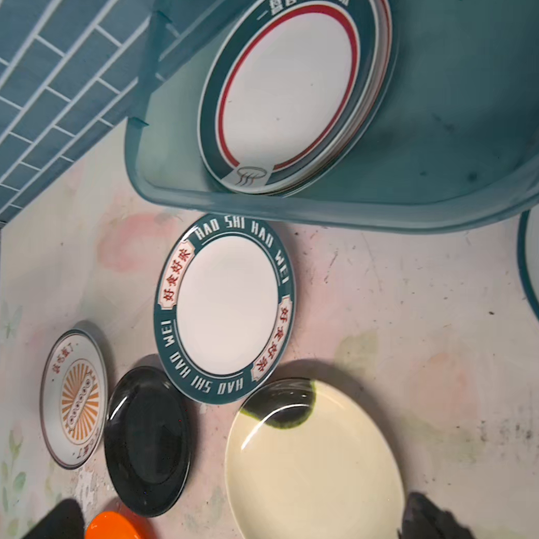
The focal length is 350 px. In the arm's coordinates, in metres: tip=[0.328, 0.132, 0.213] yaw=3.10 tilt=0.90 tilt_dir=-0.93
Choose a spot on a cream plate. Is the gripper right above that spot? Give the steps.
Cream plate: at (312, 475)
Going straight down, the gripper lands at: (406, 432)
Gap right in the image: about -0.074 m
Gap up in the image: about -0.036 m
Image right, in the arm's axes = (cos(yaw), sin(yaw)) = (cos(3.10), sin(3.10)) = (-0.999, 0.042)
Image up, in the arm's axes = (-sin(yaw), cos(yaw)) = (-0.042, -0.999)
Move = gap right * image right + gap up * image up = -0.074 * (-0.999, 0.042) + (-0.036) * (-0.042, -0.999) = (0.075, 0.033) m
Target = tip + move = (0.328, 0.132) + (0.075, 0.033) = (0.403, 0.165) m
Distance to move = sqrt(0.075^2 + 0.033^2) = 0.082 m
Lined up (within 0.02 m)? 0.082 >= 0.02, so no
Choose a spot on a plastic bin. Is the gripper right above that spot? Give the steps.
Plastic bin: at (523, 71)
Going straight down, the gripper lands at: (406, 432)
Gap right in the image: about 0.092 m
Gap up in the image: about 0.222 m
Image right, in the arm's axes = (cos(yaw), sin(yaw)) = (cos(3.10), sin(3.10)) = (-0.999, 0.042)
Image up, in the arm's axes = (-sin(yaw), cos(yaw)) = (-0.042, -0.999)
Move = gap right * image right + gap up * image up = 0.092 * (-0.999, 0.042) + 0.222 * (-0.042, -0.999) = (-0.101, -0.218) m
Target = tip + move = (0.328, 0.132) + (-0.101, -0.218) = (0.227, -0.086) m
Distance to move = sqrt((-0.101)^2 + (-0.218)^2) = 0.240 m
Lined up (within 0.02 m)? 0.240 >= 0.02, so no
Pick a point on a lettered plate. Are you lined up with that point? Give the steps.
Lettered plate: at (226, 302)
Going straight down, the gripper lands at: (406, 432)
Gap right in the image: about -0.164 m
Gap up in the image: about 0.110 m
Image right, in the arm's axes = (cos(yaw), sin(yaw)) = (cos(3.10), sin(3.10)) = (-0.999, 0.042)
Image up, in the arm's axes = (-sin(yaw), cos(yaw)) = (-0.042, -0.999)
Move = gap right * image right + gap up * image up = -0.164 * (-0.999, 0.042) + 0.110 * (-0.042, -0.999) = (0.159, -0.117) m
Target = tip + move = (0.328, 0.132) + (0.159, -0.117) = (0.487, 0.015) m
Distance to move = sqrt(0.159^2 + (-0.117)^2) = 0.197 m
Lined up (within 0.02 m)? 0.197 >= 0.02, so no
